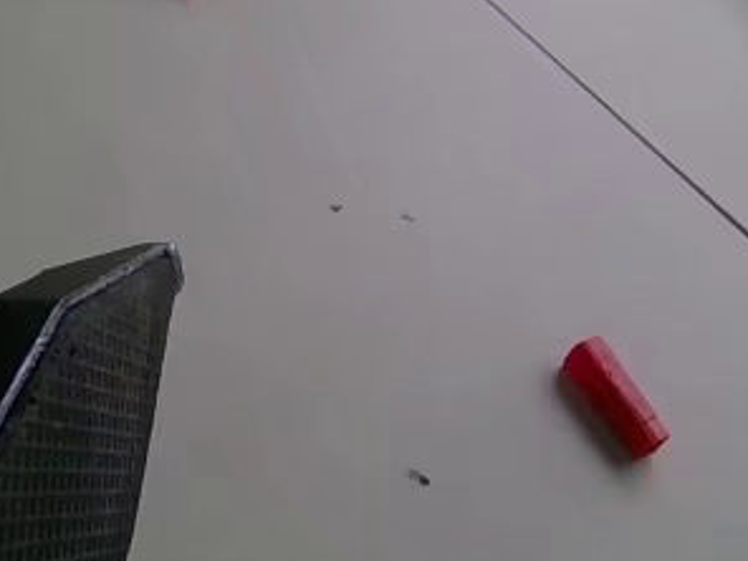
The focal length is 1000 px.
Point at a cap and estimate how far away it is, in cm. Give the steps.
Pixel: (610, 400)
Edges: (574, 348), (656, 450)
Size in the image = sqrt((656 - 574)^2 + (450 - 348)^2) = 131 px
True size: about 3.2 cm
Distance = focal length * true size / size in the image = 1000 * 3.2 / 131 = 24.4 cm
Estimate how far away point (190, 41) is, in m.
0.314
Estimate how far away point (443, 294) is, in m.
0.269
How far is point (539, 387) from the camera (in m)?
0.255
